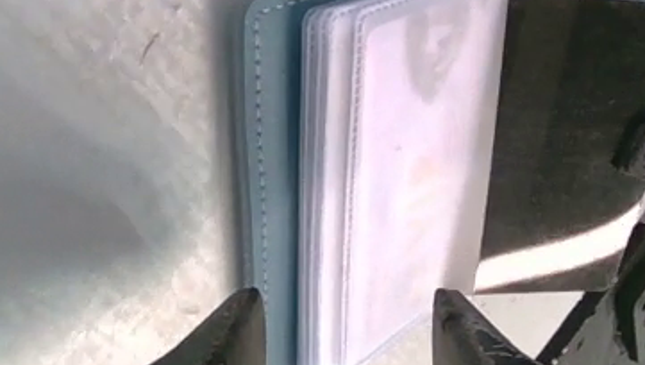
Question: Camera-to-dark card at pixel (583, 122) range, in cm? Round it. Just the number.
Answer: 20

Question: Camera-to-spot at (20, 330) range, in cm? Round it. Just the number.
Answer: 14

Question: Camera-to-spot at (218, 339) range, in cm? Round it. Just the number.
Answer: 11

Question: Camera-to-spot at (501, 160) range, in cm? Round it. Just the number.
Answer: 20

